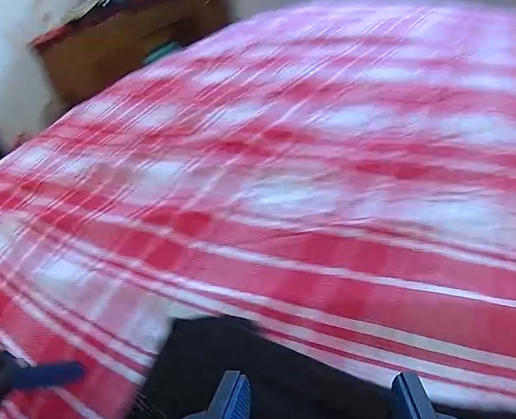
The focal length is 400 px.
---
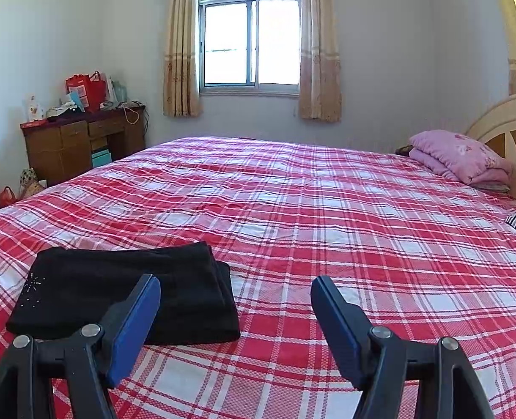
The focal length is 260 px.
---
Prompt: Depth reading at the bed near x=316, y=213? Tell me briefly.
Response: Maybe 574 millimetres.

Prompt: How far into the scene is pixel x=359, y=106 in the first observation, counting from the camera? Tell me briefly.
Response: Depth: 493 millimetres.

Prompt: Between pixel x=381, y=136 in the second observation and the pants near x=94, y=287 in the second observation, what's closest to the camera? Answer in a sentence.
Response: The pants near x=94, y=287 in the second observation is nearer.

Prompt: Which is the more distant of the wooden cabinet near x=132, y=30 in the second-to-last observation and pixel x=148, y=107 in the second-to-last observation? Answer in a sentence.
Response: It would be the wooden cabinet near x=132, y=30 in the second-to-last observation.

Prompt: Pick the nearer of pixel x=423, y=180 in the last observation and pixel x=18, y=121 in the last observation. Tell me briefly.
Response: Pixel x=423, y=180 in the last observation.

